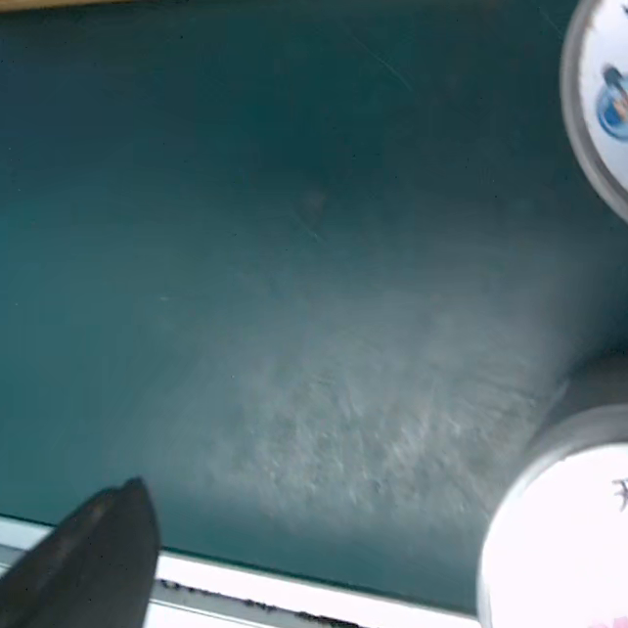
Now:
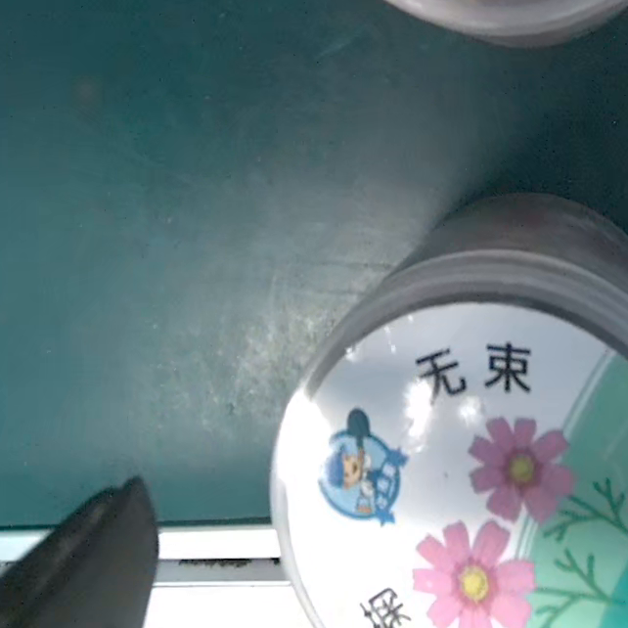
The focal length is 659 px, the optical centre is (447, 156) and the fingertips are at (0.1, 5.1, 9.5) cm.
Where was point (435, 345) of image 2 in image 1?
out of view
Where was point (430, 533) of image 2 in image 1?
[601, 620]
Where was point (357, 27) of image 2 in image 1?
[542, 197]
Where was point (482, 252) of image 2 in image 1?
out of view
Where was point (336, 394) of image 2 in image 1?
[541, 493]
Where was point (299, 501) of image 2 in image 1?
[503, 572]
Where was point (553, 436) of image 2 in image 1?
out of view
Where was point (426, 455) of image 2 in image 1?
[607, 556]
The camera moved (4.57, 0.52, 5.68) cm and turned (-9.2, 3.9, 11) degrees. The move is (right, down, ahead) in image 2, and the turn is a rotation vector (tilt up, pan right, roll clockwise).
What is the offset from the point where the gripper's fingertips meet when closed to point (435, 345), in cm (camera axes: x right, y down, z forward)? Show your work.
Match in image 1: out of view, so can't triangulate
Depth by eye ~ 11.4 cm
Right of the camera ~ -0.2 cm
Down from the camera ~ 3.1 cm
From the fingertips = (right, down, depth) - fingertips = (-0.2, 3.1, 11.4) - (0.1, 5.1, 9.5) = (-0.3, -2.0, 1.9) cm
Is that point where the fingertips would close? no
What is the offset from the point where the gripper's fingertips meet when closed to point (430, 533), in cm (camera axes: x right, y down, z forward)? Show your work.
Match in image 1: (601, 620)
Lens distortion: small
Without the rotation = (601, 620) rotated by (9.2, -3.9, -11) degrees = (610, 443)
Parallax in x = 610 - 430 = 180 px
Pixels from centre = 610 - 447 = 163 px
Depth = (focal length * move right - pixels from centre * move ahead) / parallax = (659 * 4.57 - 163 * 5.68) / 180 = (3011.63 - 925.84) / 180 = 2085.79 / 180 = 11.6 cm
Right of the camera ~ -0.3 cm
Down from the camera ~ 6.2 cm
From the fingertips = (right, down, depth) - fingertips = (-0.3, 6.2, 11.6) - (0.1, 5.1, 9.5) = (-0.4, 1.1, 2.1) cm
Is that point where the fingertips would close? no
